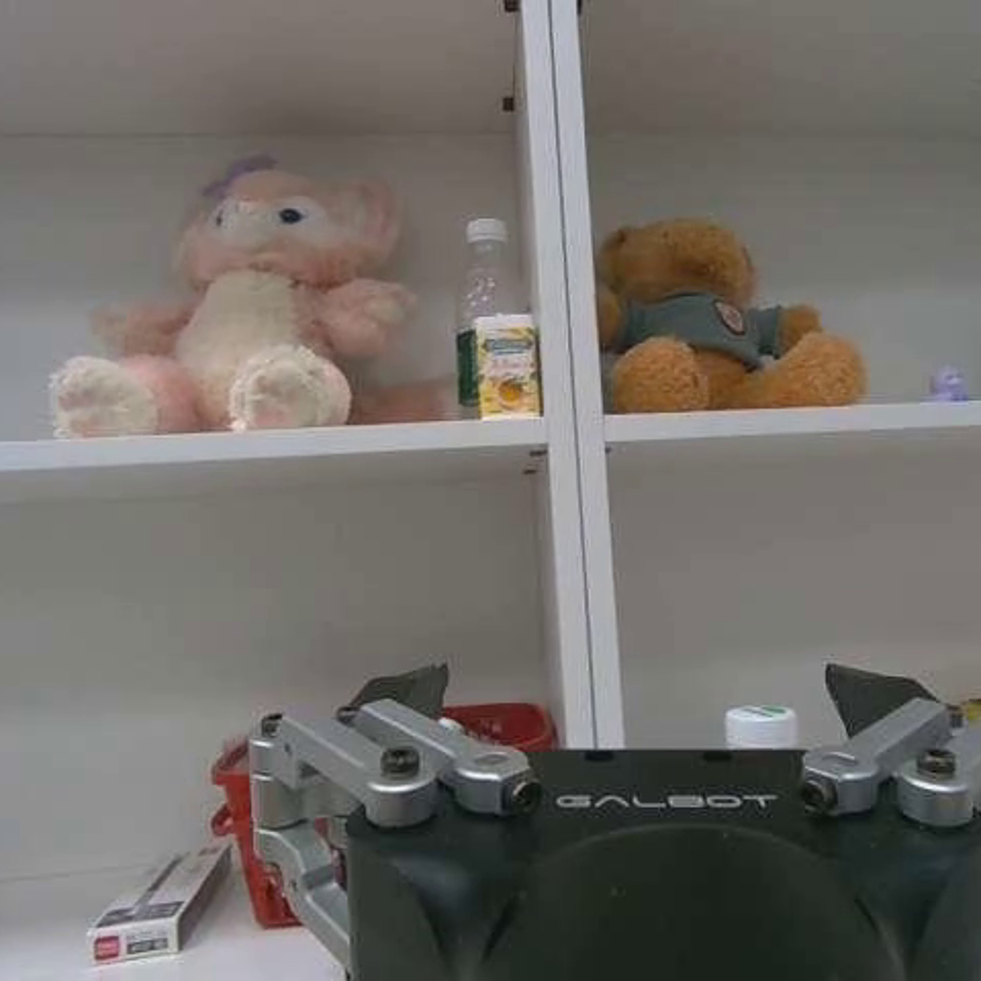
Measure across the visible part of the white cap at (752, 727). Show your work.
Real size ≈ 3.2 cm
Opposite edges: (726, 727), (798, 727)
Apparent size = 798 - 726 = 72 px
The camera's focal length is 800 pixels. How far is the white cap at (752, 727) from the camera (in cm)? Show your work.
Depth = focal length · real size / apparent size = 800 · 3.2 / 72 = 35.6 cm
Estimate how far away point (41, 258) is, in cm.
72.7
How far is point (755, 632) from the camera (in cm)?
79.7
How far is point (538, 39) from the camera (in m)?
0.557
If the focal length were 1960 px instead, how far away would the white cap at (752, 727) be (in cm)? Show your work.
Depth = focal length · real size / apparent size = 1960 · 3.2 / 72 = 87.1 cm
